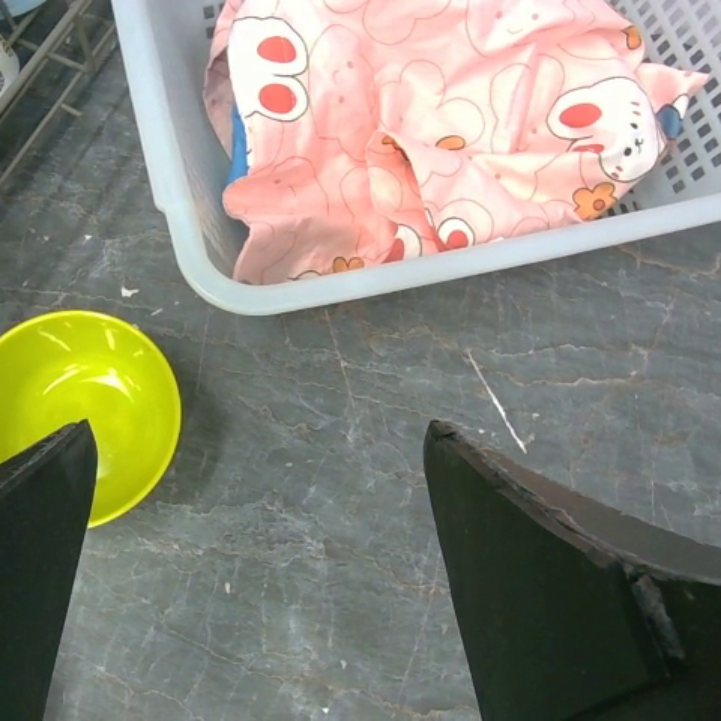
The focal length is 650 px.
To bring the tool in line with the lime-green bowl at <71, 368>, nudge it left.
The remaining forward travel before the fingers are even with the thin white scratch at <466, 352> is 17 cm.
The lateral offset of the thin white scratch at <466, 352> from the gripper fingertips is 12 cm right.
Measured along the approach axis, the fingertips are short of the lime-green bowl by 15 cm.
